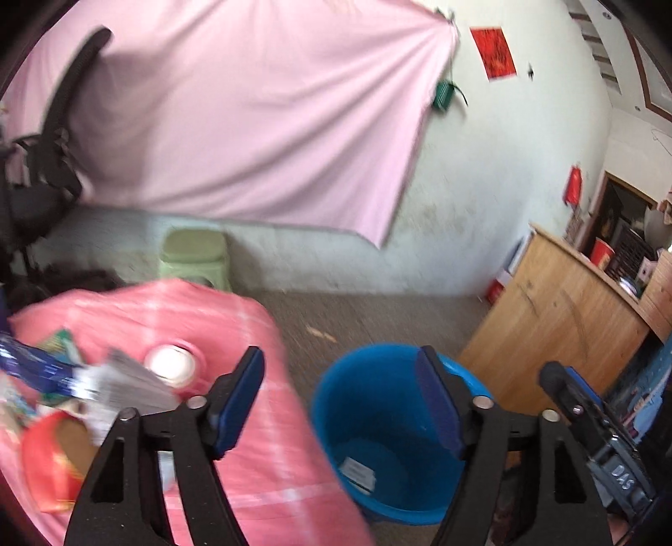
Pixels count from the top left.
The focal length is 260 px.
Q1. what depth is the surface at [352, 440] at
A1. Somewhere near 17.6 inches.

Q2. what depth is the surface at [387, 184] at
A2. Somewhere near 37.8 inches.

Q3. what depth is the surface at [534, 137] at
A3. Somewhere near 43.3 inches.

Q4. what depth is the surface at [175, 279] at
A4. Somewhere near 10.6 inches.

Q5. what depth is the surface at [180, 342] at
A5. Somewhere near 7.7 inches.

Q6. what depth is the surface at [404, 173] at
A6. Somewhere near 36.0 inches.

